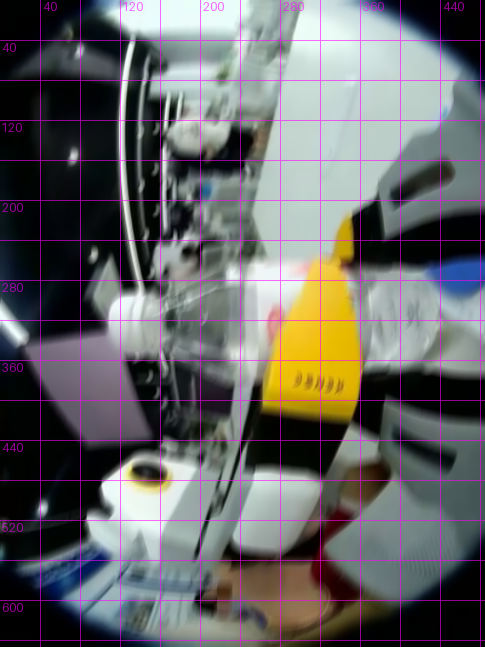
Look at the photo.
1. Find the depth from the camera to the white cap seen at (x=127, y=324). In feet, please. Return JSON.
{"value_ft": 0.3}
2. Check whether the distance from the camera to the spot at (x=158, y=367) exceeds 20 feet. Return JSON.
{"value": false}
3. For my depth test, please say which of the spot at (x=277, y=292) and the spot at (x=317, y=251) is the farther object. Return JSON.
{"value": "spot at (x=317, y=251)"}
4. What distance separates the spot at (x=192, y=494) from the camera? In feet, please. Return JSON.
{"value_ft": 0.3}
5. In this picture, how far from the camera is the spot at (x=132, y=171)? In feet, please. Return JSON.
{"value_ft": 12.0}
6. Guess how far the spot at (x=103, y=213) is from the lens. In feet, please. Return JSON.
{"value_ft": 9.3}
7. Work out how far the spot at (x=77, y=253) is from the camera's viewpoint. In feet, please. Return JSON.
{"value_ft": 7.7}
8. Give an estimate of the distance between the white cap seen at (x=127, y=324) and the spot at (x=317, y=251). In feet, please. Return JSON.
{"value_ft": 1.7}
